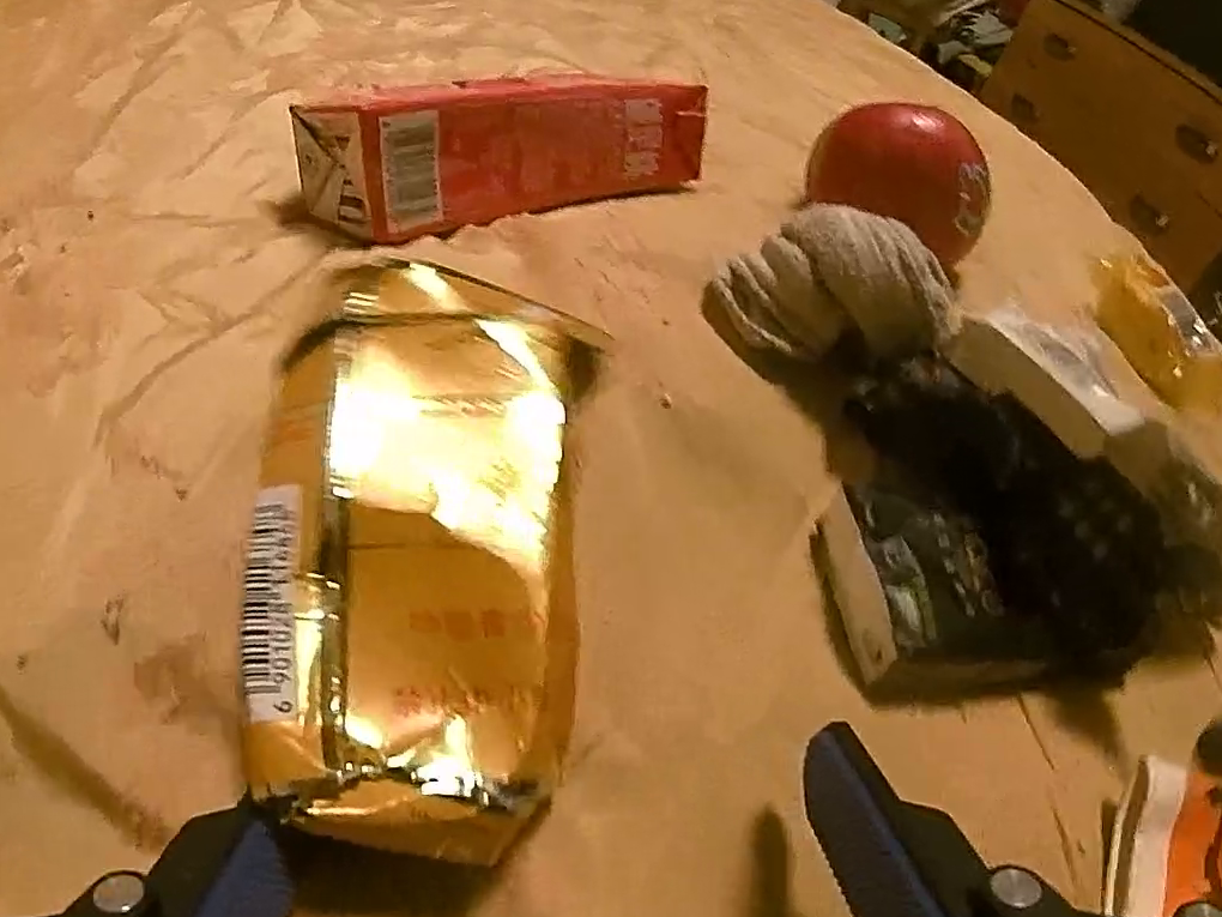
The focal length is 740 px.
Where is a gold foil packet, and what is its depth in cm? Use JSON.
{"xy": [421, 546], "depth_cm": 10.6}
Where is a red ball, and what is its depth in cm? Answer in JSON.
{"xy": [900, 174], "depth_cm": 21.9}
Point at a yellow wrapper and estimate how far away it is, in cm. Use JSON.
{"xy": [1151, 330], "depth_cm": 28.2}
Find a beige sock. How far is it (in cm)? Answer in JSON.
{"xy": [840, 294], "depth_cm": 17.5}
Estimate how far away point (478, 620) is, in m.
0.103
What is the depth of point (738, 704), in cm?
13.4
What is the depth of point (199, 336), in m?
0.150
